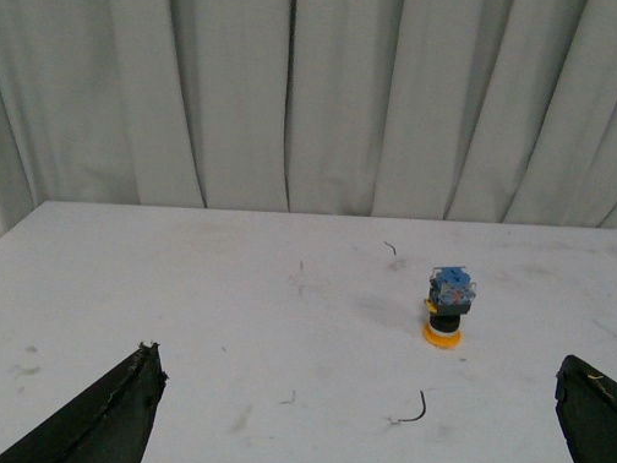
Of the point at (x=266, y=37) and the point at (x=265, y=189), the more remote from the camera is the point at (x=265, y=189).
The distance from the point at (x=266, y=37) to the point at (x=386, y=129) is 185 mm.
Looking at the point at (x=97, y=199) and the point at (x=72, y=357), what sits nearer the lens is the point at (x=72, y=357).
